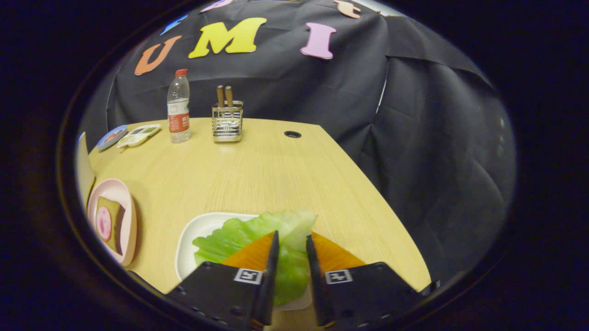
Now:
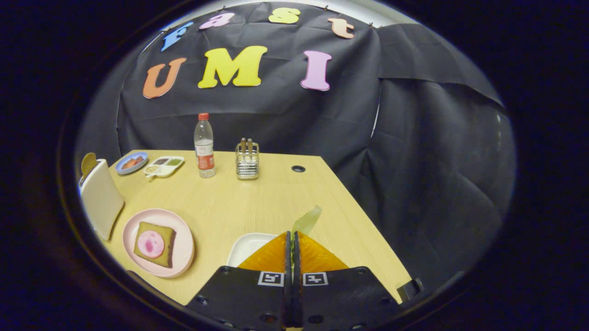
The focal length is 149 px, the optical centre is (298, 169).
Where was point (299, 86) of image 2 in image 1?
[298, 53]
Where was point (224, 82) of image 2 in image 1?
[216, 51]
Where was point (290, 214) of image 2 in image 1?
[275, 186]
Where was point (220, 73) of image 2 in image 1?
[213, 43]
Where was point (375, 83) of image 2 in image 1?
[382, 60]
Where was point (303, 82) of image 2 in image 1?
[303, 49]
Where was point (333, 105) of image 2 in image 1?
[335, 76]
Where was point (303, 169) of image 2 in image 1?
[299, 135]
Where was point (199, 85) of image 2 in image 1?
[190, 55]
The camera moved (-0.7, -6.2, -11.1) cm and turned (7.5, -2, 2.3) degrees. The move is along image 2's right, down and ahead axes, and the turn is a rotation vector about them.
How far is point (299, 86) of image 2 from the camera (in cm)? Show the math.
Same point in image 1: (298, 53)
Lens distortion: too large to triangulate
Depth by eye ~ 69.3 cm
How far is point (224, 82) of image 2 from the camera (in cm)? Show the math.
Same point in image 1: (216, 51)
Lens distortion: too large to triangulate
Depth by eye ~ 59.2 cm
